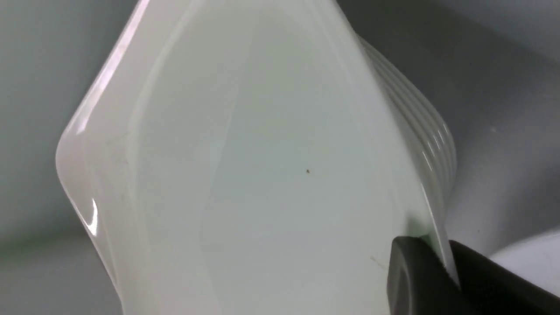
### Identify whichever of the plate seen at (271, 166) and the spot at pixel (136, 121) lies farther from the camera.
The spot at pixel (136, 121) is more distant.

